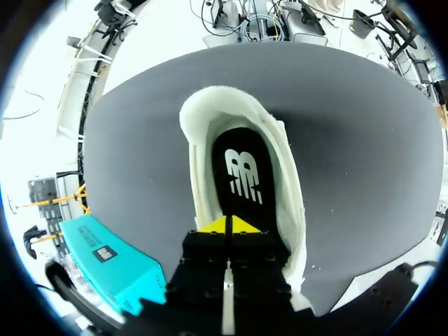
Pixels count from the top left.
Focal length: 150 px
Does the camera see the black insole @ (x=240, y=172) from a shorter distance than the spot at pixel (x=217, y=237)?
no
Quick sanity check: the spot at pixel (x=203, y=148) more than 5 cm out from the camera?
yes
